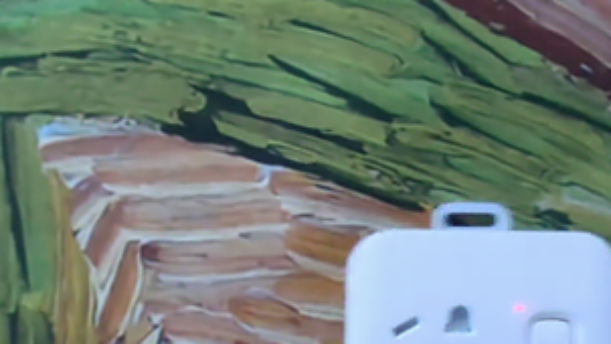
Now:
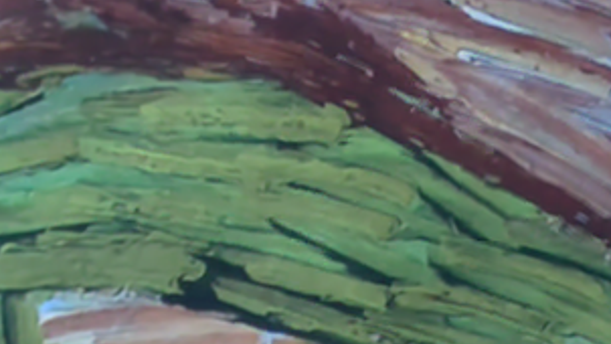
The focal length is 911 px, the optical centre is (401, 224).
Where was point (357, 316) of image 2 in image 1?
[356, 151]
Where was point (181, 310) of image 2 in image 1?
[180, 141]
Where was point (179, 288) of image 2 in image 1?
[179, 119]
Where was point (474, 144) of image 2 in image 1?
out of view
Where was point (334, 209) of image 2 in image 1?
[337, 48]
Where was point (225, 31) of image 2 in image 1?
out of view
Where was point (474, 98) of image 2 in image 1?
out of view
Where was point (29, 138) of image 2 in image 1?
out of view
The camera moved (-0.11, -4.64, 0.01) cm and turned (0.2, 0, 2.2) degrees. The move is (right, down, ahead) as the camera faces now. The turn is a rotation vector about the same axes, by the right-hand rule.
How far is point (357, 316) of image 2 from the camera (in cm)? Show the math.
Match in image 1: (356, 151)
Lens distortion: small
With the camera's turn undone = (356, 151) rotated by (-0.2, 0, -2.2) degrees = (353, 156)
Parallax in y = 156 - 316 = -160 px
Pixels from centre = 156 - 224 = -68 px
Depth = (focal length · move down - pixels from centre · move ahead) / parallax = (911 · (-4.64) - (-68) · 0.01) / (-160) = (-4227.04 - (-0.68)) / (-160) = -4226.36 / (-160) = 26.4 cm
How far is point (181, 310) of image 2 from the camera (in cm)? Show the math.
Match in image 1: (180, 141)
Lens distortion: small
With the camera's turn undone = (180, 141) rotated by (-0.2, 0, -2.2) degrees = (177, 153)
Parallax in y = 153 - 310 = -157 px
Pixels from centre = 153 - 224 = -71 px
Depth = (focal length · move down - pixels from centre · move ahead) / parallax = (911 · (-4.64) - (-71) · 0.01) / (-157) = (-4227.04 - (-0.71)) / (-157) = -4226.33 / (-157) = 26.9 cm
